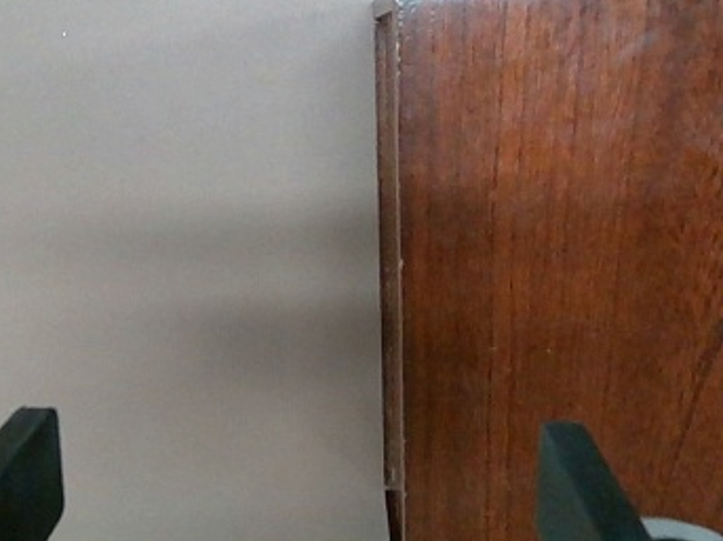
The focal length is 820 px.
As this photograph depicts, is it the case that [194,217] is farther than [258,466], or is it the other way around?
[258,466]

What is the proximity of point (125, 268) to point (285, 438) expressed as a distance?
16.4 cm

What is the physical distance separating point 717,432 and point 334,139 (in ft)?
0.92

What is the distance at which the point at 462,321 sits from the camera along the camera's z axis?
34.5cm

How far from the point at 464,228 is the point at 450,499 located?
0.396ft

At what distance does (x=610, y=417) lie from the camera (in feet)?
1.18

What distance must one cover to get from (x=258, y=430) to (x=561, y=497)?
1.526 feet

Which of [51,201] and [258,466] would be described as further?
[258,466]

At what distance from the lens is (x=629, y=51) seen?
1.041 feet

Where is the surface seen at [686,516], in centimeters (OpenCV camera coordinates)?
(13.8, 10.5, 37.4)

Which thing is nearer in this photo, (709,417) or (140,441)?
(709,417)

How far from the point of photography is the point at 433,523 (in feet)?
1.21

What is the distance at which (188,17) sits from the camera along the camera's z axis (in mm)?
503

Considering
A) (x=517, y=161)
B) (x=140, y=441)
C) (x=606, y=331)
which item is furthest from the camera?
(x=140, y=441)

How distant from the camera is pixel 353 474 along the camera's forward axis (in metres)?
0.59

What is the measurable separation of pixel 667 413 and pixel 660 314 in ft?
0.14

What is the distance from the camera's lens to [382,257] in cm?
53.7

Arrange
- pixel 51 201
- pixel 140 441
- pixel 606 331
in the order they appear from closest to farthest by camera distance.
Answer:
pixel 606 331 → pixel 51 201 → pixel 140 441

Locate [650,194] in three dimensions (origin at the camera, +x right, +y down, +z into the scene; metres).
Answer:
(0.114, -0.031, 0.334)

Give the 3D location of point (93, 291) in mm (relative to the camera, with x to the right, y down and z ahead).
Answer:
(-183, 14, 548)

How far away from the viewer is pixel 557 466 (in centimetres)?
13.6

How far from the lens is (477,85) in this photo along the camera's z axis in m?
0.32

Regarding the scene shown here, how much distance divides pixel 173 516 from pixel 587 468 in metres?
0.52
